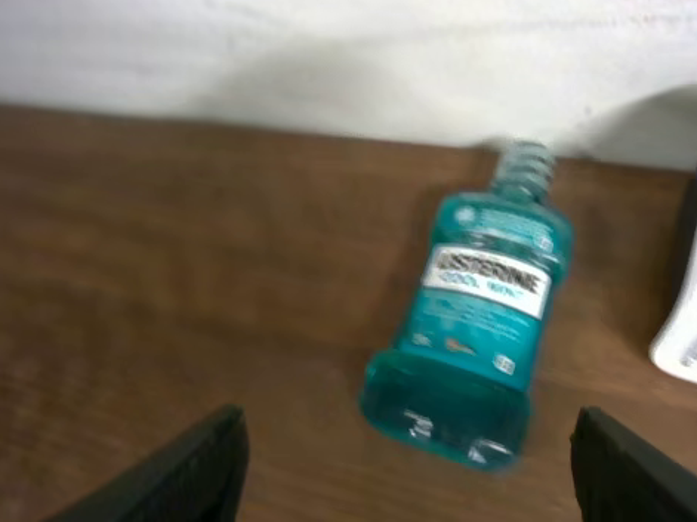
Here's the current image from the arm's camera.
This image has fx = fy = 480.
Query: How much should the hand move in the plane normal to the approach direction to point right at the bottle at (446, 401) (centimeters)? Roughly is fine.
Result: 2 to the right / 7 down
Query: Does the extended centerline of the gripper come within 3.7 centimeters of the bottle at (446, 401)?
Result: Nope
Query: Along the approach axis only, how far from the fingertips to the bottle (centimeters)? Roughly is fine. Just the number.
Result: 9
